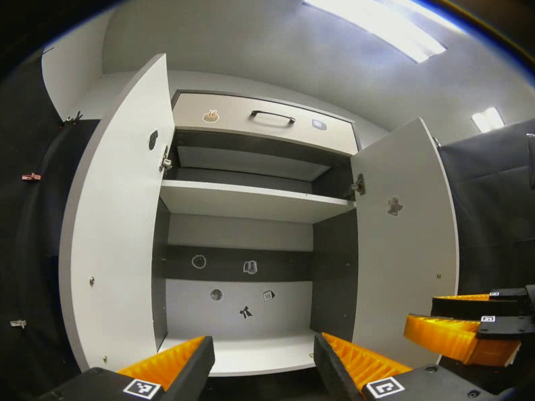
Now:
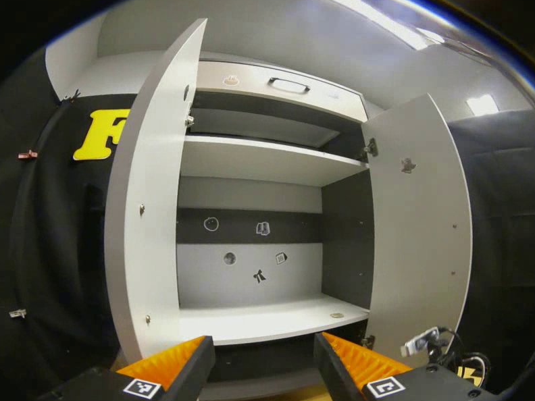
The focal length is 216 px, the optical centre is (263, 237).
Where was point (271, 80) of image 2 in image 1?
[252, 114]
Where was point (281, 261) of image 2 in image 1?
[268, 298]
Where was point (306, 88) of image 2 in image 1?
[290, 121]
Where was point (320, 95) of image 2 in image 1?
[306, 128]
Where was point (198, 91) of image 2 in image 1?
[177, 129]
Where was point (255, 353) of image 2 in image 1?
[238, 385]
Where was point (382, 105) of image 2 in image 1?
[384, 126]
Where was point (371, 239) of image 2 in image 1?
[357, 281]
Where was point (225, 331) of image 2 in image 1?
hidden
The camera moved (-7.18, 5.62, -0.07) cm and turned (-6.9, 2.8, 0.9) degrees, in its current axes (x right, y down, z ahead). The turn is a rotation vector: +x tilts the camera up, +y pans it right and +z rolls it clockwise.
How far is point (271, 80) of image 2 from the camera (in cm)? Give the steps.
Same point in image 1: (252, 114)
Lens distortion: too large to triangulate
Depth by eye ≈ 41.7 cm
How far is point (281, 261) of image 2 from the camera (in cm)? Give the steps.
Same point in image 1: (268, 298)
Lens distortion: too large to triangulate
Depth by eye ≈ 70.6 cm
